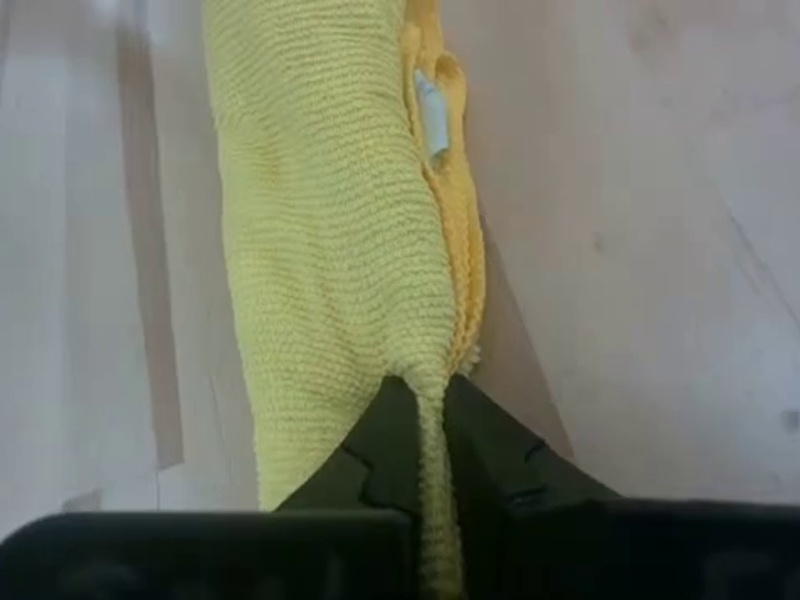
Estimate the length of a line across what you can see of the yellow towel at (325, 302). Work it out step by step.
Real span ~ 5.6 cm
Endpoints: (233, 311), (484, 288)
Span in pixels = sqrt((484 - 233)**2 + (311 - 288)**2) = 252 px
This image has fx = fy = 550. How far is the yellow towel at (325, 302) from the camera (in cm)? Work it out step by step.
Depth = focal length * real span / span in pixels = 550 * 5.6 / 252 = 12.2 cm
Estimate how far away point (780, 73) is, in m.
0.098
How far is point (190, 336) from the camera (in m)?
0.135
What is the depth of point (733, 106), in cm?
10.0
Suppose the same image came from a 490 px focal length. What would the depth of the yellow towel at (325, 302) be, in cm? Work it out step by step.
Depth = focal length * real span / span in pixels = 490 * 5.6 / 252 = 10.9 cm
